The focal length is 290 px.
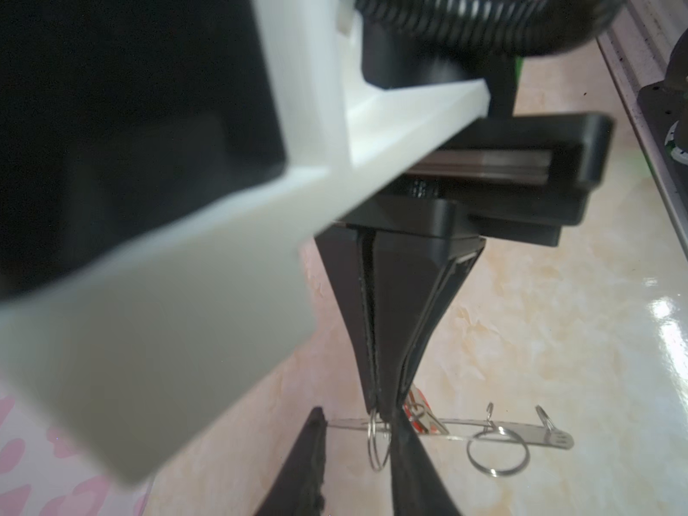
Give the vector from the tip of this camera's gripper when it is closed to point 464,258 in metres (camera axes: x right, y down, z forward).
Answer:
(0.039, -0.051, 0.005)

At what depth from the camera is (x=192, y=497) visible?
0.44m

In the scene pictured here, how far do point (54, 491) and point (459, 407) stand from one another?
1.849 feet

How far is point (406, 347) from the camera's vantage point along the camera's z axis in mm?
92

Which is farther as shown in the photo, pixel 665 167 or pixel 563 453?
pixel 665 167

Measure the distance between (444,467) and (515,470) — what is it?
0.07m

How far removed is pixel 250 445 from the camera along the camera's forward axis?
16.65 inches

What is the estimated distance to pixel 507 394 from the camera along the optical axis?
29.0 cm

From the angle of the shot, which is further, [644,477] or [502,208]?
[644,477]

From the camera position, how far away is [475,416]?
29.6cm

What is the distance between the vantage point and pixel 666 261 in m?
0.27

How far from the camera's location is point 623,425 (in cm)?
23.9

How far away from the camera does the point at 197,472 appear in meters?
0.45

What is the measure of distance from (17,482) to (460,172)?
0.63 meters

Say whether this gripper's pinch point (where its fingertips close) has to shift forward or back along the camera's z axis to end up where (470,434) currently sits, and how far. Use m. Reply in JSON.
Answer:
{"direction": "forward", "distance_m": 0.198}

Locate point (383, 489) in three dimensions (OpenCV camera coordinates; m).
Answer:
(0.044, 0.235, 0.312)

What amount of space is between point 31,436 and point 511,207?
2.051 ft

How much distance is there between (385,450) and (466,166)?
34.2 centimetres

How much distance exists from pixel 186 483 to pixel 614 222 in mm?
662

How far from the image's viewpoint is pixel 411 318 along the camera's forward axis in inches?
3.35

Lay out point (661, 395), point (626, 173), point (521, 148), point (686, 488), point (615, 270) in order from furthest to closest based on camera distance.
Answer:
point (626, 173) > point (615, 270) > point (661, 395) > point (686, 488) > point (521, 148)

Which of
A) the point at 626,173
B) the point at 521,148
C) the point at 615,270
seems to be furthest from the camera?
the point at 626,173

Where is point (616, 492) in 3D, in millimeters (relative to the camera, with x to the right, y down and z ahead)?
(221, 178, 225)

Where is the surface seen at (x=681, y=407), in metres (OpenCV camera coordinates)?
(0.277, 0.114, 0.226)

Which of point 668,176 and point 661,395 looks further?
point 668,176

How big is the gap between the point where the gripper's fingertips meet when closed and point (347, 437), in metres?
0.30

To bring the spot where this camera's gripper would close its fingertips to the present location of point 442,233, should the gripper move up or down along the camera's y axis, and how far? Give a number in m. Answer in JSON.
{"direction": "up", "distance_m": 0.056}
